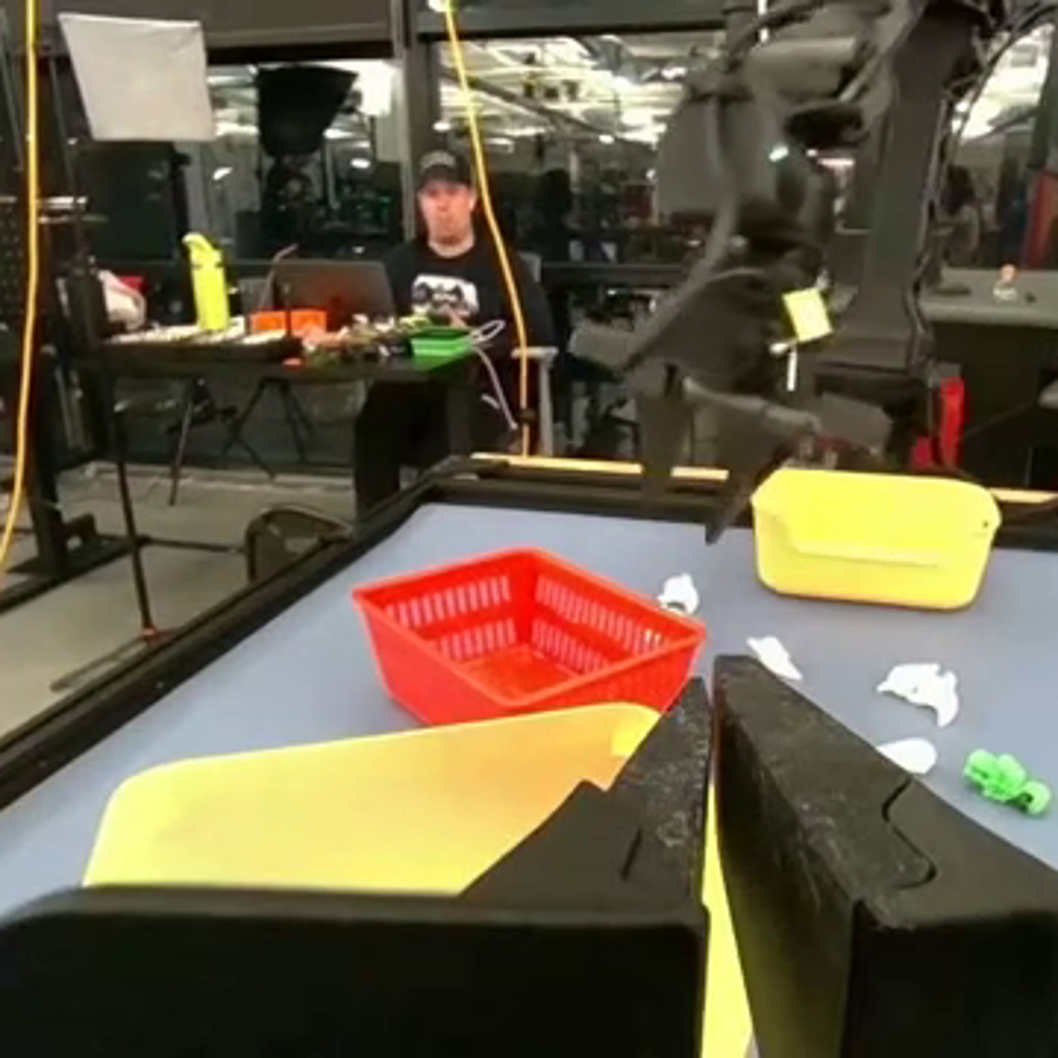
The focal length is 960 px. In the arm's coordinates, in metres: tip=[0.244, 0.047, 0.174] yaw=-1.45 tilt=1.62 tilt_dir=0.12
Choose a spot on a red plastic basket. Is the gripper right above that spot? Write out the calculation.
Red plastic basket: pixel (506, 633)
Where the gripper would land: below the image
Offset right in the image ≈ -0.056 m
Offset up in the image ≈ 0.401 m
Image right, in the arm's axes = (cos(yaw), sin(yaw)) = (cos(-1.45), sin(-1.45)) = (0.121, -0.993)
Image up, in the arm's axes = (-sin(yaw), cos(yaw)) = (0.993, 0.121)
Move = offset right × image right + offset up × image up = -0.056 × (0.121, -0.993) + 0.401 × (0.993, 0.121) = (0.391, 0.104) m
New position = tip + move = (0.244, 0.047) + (0.391, 0.104) = (0.635, 0.151) m
Distance to move = √(0.391² + 0.104²) = 0.405 m
Lined up (within 0.02 m)? 0.405 ≥ 0.02, so no
